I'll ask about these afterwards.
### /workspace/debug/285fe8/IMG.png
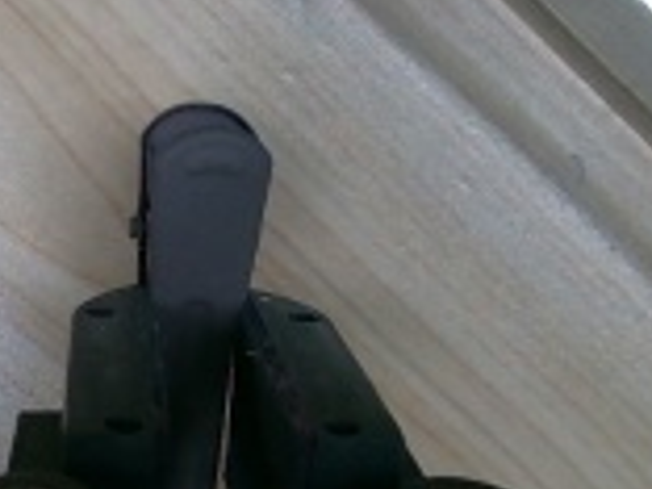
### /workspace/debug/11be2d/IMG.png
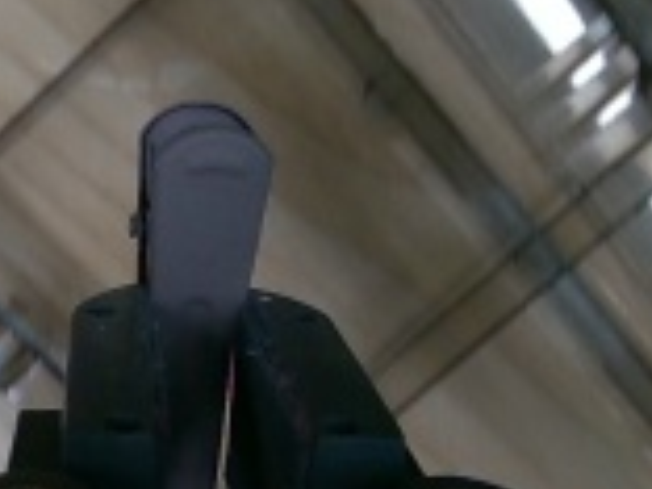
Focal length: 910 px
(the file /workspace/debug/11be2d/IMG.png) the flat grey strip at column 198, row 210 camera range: 3.5 in
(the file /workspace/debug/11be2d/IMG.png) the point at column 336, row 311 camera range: 6.3 in
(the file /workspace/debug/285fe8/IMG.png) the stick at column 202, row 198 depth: 3.5 in
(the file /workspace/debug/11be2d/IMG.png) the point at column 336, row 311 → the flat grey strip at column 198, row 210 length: 2.9 in
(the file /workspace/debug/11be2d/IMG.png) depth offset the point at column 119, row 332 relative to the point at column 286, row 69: -2.6 in
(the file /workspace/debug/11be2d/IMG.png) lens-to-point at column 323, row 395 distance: 3.2 in
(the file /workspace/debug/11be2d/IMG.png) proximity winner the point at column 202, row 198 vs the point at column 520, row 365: the point at column 202, row 198
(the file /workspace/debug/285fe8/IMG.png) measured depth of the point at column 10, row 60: 4.2 in
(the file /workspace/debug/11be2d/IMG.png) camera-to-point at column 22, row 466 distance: 3.1 in
